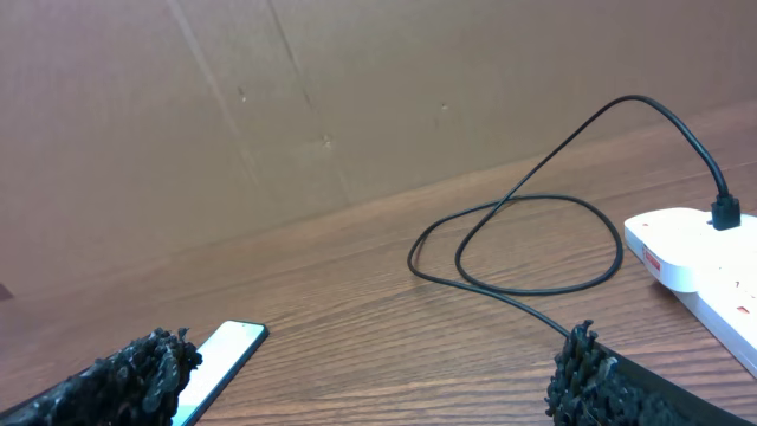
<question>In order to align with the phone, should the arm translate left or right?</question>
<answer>left</answer>
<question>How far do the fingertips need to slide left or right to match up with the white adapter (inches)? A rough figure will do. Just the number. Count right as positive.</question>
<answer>+8</answer>
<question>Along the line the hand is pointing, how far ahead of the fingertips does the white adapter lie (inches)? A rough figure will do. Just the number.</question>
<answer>6</answer>
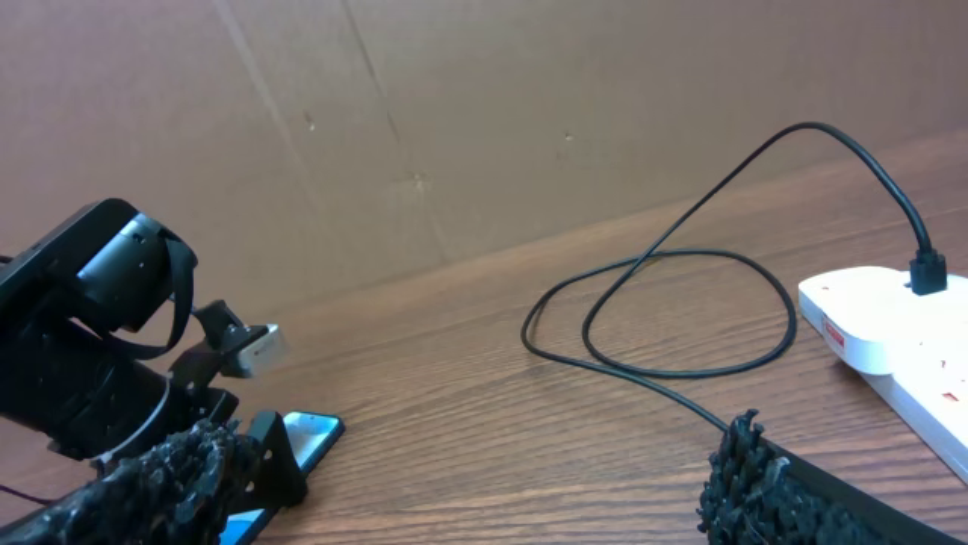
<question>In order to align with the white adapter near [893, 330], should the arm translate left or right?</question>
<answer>right</answer>
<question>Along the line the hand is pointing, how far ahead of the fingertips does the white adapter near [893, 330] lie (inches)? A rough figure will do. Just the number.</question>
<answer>6</answer>
